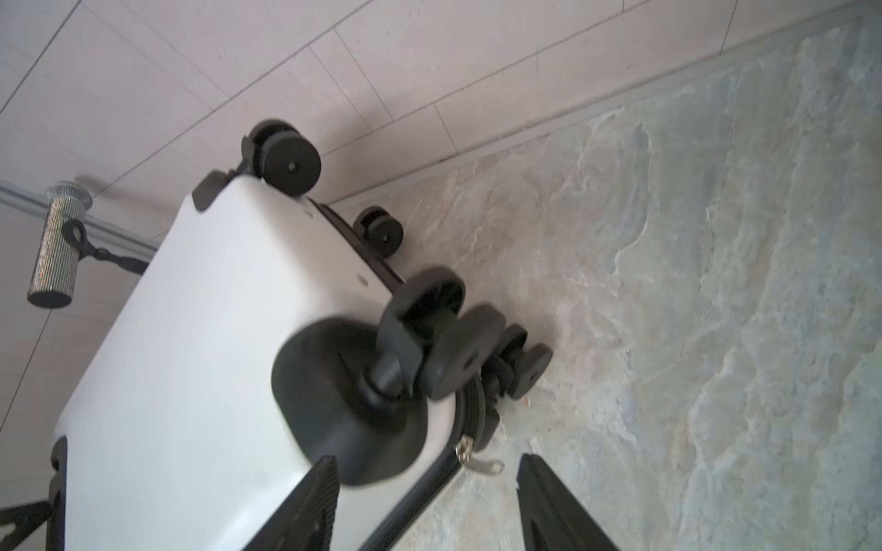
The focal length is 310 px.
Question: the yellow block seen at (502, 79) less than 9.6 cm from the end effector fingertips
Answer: No yellow block in this image

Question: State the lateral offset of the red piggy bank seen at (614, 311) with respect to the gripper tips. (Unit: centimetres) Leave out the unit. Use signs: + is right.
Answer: No red piggy bank in view

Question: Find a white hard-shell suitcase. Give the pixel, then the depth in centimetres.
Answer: (191, 334), 21.5 cm

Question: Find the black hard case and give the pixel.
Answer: No black hard case in this image

